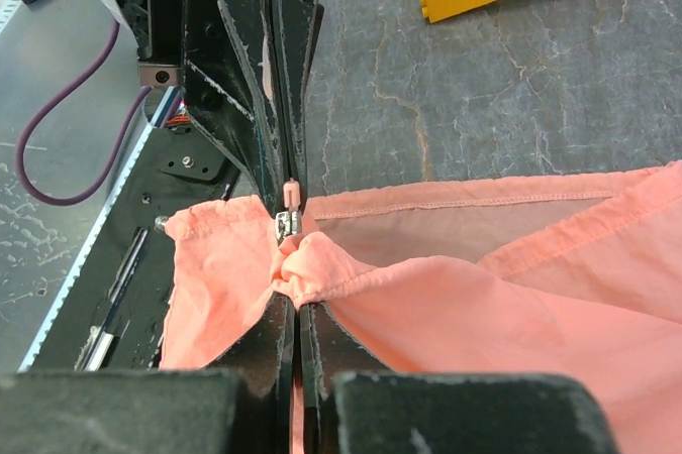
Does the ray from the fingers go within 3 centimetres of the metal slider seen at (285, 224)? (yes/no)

yes

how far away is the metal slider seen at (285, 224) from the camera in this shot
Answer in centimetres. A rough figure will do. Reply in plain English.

The range from the camera to the metal slider seen at (285, 224) is 15 centimetres.

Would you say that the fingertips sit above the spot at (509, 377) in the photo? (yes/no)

Yes.

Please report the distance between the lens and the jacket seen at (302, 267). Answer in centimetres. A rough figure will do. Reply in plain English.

The scene depth at the jacket seen at (302, 267) is 14 centimetres.

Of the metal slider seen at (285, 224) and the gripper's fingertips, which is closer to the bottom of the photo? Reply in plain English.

The gripper's fingertips are closer to the bottom edge than the metal slider seen at (285, 224).

